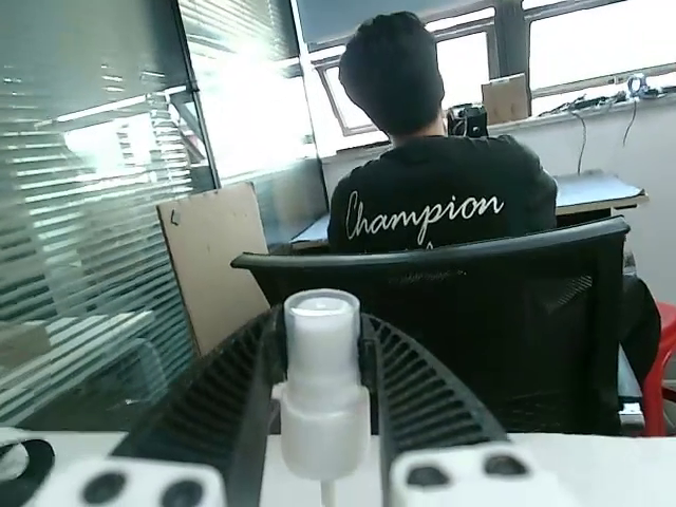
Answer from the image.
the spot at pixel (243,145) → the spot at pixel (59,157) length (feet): 2.1
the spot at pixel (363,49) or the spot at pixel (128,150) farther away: spot at pixel (128,150)
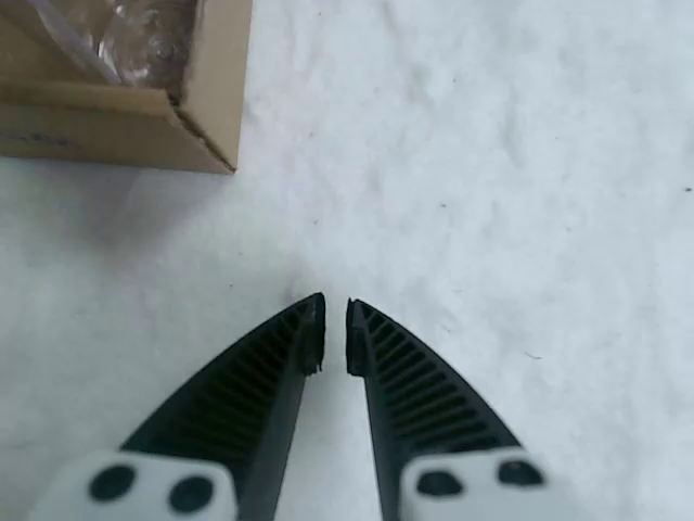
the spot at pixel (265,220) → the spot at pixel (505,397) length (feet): 0.3
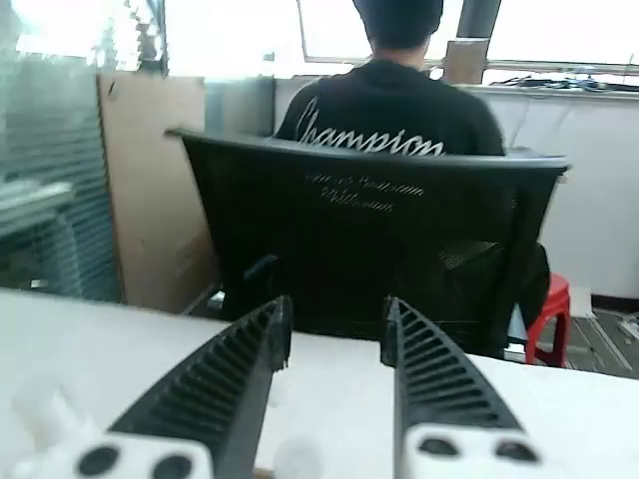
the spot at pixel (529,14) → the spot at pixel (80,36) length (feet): 5.5
